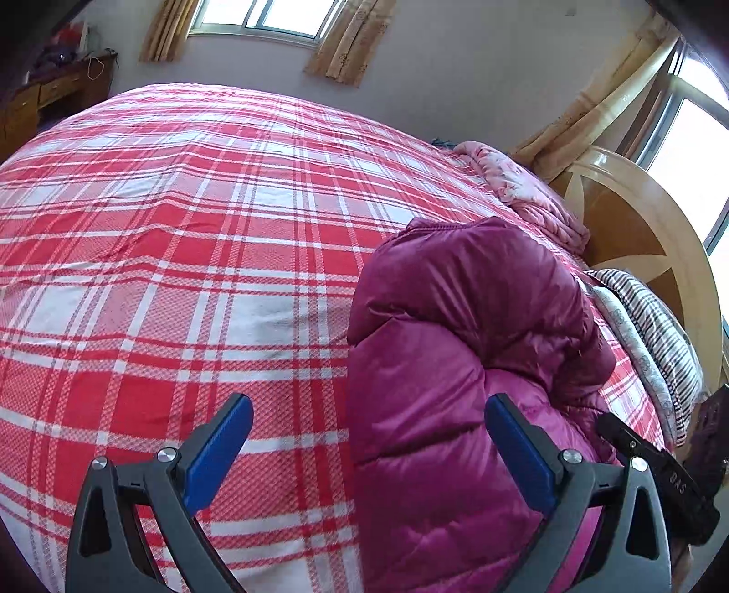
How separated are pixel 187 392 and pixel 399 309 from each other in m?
0.12

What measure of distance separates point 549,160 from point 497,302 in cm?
149.2

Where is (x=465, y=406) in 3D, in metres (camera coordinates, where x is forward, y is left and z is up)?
(0.113, -0.043, -0.040)

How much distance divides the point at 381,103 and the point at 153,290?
6.660 ft

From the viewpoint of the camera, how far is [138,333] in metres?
0.13

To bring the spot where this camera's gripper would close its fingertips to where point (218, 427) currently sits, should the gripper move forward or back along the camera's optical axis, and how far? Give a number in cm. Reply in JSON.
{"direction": "back", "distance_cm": 4.7}

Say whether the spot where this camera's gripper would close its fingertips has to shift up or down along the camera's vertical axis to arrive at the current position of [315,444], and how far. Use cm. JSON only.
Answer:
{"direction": "down", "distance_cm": 3.6}

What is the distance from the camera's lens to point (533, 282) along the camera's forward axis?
13.9cm

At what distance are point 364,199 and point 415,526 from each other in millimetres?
356

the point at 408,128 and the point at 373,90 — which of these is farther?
the point at 408,128

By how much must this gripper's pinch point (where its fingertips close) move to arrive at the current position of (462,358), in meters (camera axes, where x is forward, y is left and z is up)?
(-0.002, -0.046, 0.013)

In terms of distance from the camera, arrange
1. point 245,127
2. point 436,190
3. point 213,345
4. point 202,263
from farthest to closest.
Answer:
point 436,190 > point 245,127 > point 202,263 > point 213,345

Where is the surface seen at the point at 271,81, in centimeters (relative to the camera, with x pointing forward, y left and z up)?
(129.9, 63.7, 153.6)

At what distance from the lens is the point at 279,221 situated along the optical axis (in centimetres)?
25.4

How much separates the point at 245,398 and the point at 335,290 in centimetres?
13.2

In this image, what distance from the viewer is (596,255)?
891mm

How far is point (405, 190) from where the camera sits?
1.434 ft

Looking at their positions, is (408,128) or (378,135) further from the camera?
(408,128)

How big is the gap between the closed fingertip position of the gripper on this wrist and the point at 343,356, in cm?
6.0

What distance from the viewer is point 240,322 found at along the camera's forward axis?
6.71 inches

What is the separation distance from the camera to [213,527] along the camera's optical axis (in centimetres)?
8.7

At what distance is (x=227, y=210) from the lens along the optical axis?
234mm

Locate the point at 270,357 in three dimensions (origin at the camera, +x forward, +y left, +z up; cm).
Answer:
(16.5, 6.0, -2.6)

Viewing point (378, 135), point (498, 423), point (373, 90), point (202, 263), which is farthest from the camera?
point (373, 90)

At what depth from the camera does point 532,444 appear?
0.07m

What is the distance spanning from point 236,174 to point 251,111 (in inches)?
16.03

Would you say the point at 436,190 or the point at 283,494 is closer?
the point at 283,494
